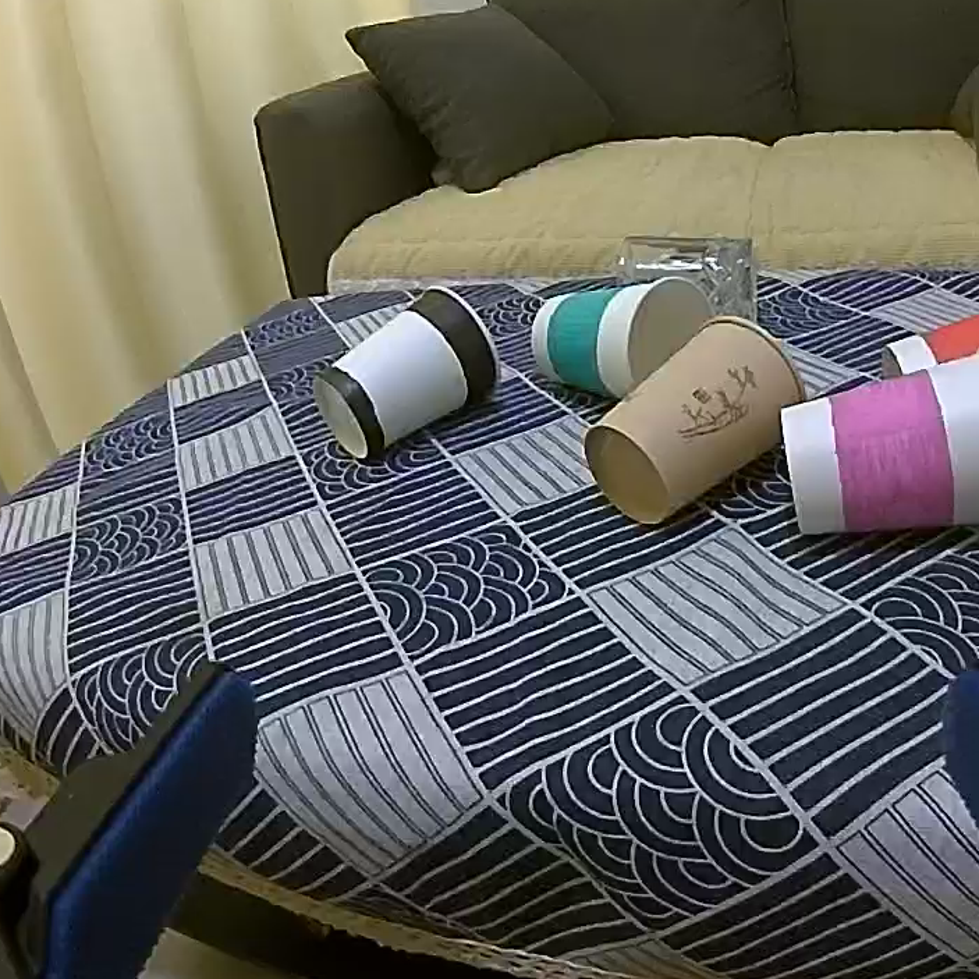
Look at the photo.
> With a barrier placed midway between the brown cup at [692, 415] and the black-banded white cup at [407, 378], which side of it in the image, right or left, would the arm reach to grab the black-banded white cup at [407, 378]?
left
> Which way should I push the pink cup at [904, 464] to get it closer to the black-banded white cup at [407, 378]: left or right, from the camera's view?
left
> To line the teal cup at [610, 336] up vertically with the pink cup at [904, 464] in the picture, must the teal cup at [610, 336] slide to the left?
no
